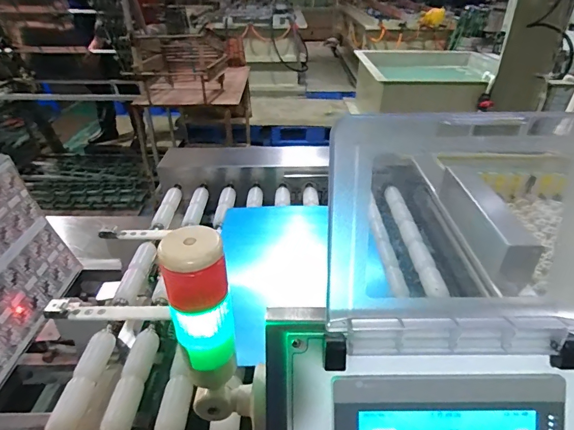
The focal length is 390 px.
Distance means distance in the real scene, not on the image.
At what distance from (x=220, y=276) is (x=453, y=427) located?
0.806 ft

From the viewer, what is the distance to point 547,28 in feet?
6.977

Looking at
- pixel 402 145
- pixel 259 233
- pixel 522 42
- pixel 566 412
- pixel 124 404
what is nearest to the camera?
pixel 566 412

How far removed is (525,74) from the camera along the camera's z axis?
229.9 centimetres

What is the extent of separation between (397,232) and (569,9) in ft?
6.472

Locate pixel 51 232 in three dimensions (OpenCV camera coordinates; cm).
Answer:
(-65.7, 4.7, 107.3)

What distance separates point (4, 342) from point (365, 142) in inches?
41.53

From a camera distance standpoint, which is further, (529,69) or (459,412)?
(529,69)

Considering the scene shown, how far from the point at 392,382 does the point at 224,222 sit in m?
0.755

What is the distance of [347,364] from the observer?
329mm

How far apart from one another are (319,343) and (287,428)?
8.2 centimetres

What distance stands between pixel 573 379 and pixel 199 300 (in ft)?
1.072

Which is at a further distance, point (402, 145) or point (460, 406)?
point (402, 145)

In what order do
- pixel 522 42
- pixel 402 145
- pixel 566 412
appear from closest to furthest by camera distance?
pixel 566 412 < pixel 402 145 < pixel 522 42

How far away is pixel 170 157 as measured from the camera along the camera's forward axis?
1.206 meters

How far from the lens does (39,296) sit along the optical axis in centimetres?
98.7

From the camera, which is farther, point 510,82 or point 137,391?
point 510,82

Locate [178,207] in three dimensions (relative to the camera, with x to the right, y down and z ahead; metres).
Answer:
(-0.328, -0.024, 1.162)

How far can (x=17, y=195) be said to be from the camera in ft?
3.197

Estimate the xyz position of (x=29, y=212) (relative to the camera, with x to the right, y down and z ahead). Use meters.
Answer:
(-0.676, -0.006, 1.010)

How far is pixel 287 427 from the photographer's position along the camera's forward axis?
344mm

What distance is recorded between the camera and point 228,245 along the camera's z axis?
1.024 meters

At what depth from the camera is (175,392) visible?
2.004ft
